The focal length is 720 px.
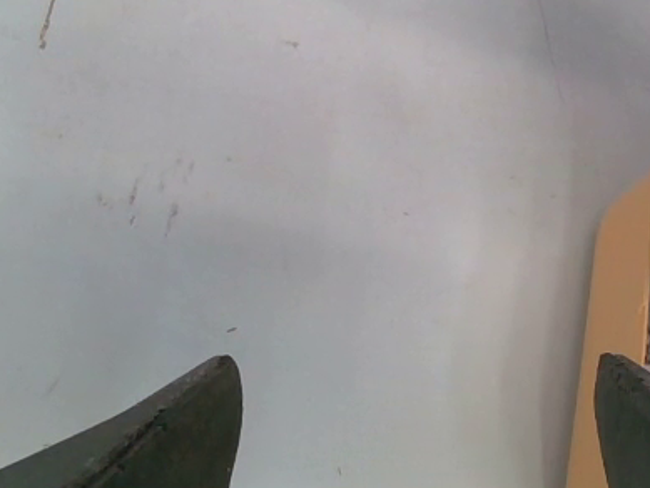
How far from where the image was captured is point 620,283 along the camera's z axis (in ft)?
0.825

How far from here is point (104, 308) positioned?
8.95 inches

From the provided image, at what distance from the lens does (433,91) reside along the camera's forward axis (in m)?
0.296

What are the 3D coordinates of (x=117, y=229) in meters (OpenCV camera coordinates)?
(-0.064, -0.004, 0.239)

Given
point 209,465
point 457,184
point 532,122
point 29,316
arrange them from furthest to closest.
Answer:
point 532,122 > point 457,184 > point 29,316 > point 209,465

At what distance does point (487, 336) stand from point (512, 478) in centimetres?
5.1

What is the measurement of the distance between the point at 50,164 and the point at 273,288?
0.260ft

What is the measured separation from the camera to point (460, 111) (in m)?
0.296

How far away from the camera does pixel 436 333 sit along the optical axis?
25.2 cm

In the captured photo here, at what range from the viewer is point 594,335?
256mm

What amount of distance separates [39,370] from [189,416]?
0.114 meters

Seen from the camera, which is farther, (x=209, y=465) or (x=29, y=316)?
(x=29, y=316)

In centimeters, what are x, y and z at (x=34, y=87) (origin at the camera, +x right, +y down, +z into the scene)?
(-9.3, -5.0, 25.1)

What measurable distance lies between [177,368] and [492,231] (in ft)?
0.422

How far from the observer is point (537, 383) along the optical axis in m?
0.254

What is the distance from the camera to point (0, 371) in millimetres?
213

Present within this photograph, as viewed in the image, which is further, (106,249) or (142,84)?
(142,84)

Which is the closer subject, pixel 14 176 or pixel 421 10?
pixel 14 176

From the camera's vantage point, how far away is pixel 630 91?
32.9 centimetres

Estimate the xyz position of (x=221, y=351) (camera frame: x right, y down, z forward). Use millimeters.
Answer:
(-32, 34, 231)

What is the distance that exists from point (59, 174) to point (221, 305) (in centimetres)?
6.5

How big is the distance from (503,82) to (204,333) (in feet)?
0.557

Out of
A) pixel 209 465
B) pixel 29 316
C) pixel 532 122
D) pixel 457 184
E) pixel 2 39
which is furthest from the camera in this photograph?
pixel 532 122
